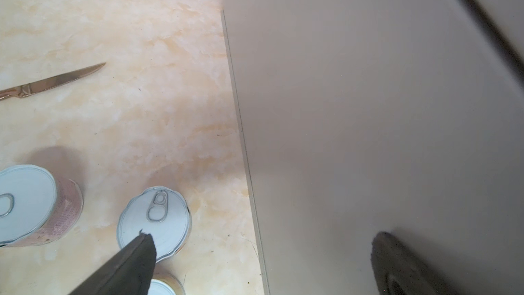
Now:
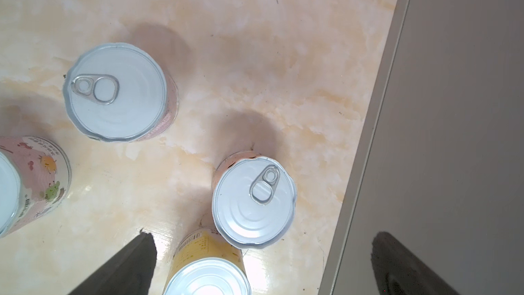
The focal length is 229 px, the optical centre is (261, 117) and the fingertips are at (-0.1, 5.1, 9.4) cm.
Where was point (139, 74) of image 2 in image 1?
[29, 181]
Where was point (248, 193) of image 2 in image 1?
[146, 219]
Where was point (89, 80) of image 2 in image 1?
out of view
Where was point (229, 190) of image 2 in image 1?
[130, 226]
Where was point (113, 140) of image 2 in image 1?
[19, 241]
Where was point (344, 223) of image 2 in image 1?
[254, 211]
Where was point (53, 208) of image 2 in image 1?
out of view
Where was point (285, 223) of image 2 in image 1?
[185, 228]
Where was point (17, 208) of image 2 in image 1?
out of view
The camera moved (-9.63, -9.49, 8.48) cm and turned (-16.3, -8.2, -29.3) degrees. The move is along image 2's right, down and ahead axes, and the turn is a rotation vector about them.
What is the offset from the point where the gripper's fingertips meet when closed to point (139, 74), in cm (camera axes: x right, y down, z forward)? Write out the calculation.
Same point in image 1: (29, 181)
Lens distortion: small, but non-square pixels can throw off triangulation
Depth ≈ 18.4 cm
Right of the camera ≈ -9.8 cm
Down from the camera ≈ -3.2 cm
From the fingertips = (right, down, depth) - fingertips = (-9.8, -3.2, 18.4) - (-0.1, 5.1, 9.4) = (-9.7, -8.3, 9.0) cm
Between the fingers? no
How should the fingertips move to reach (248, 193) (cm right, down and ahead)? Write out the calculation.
Same point in image 1: (146, 219)
Lens distortion: small
With the camera's turn undone = (146, 219) rotated by (16.3, 8.2, 29.3) degrees = (172, 94)
Disparity in y = 94 - 193 = -99 px
Pixels from centre = 94 - 117 = -23 px
Depth = (focal length × move down - pixels from centre × move ahead) / disparity = (229 × (-9.49) - (-23) × 8.48) / (-99) = (-2173.21 - (-195.04)) / (-99) = -1978.17 / (-99) = 20.0 cm
Right of the camera ≈ -1.1 cm
Down from the camera ≈ 6.2 cm
From the fingertips = (right, down, depth) - fingertips = (-1.1, 6.2, 20.0) - (-0.1, 5.1, 9.4) = (-1.0, 1.1, 10.6) cm
Between the fingers? no
